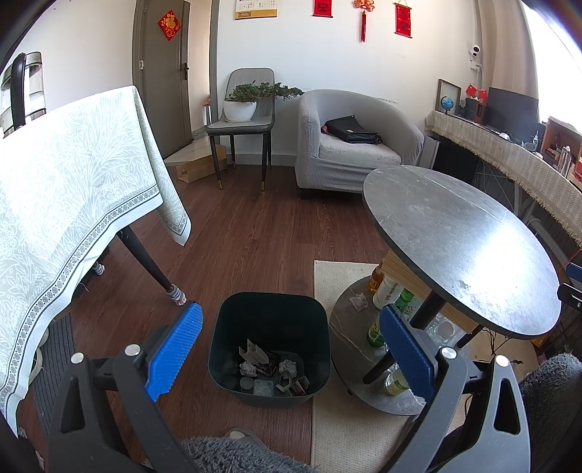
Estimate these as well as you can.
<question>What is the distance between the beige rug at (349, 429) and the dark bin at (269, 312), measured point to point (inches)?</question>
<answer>16.3 inches</answer>
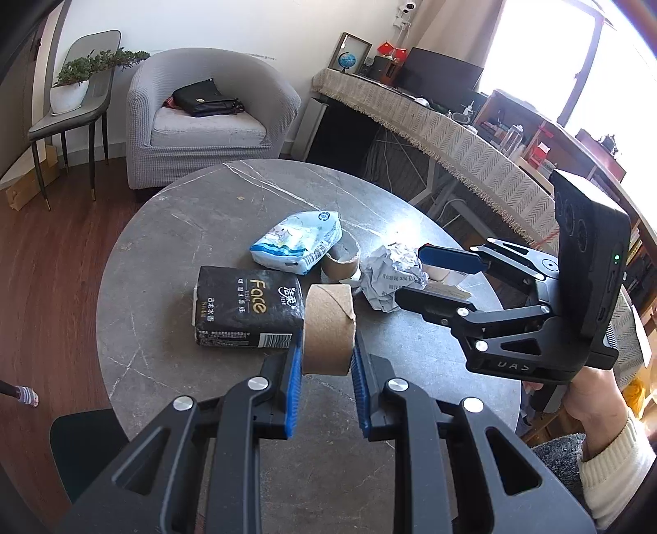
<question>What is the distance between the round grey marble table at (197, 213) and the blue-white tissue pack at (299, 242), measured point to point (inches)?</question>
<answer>4.5 inches</answer>
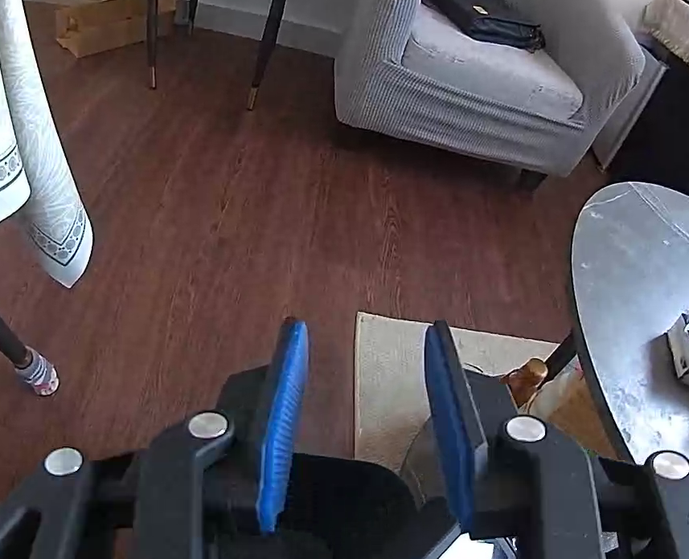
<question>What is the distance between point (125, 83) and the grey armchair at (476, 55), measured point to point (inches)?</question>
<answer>37.8 inches</answer>
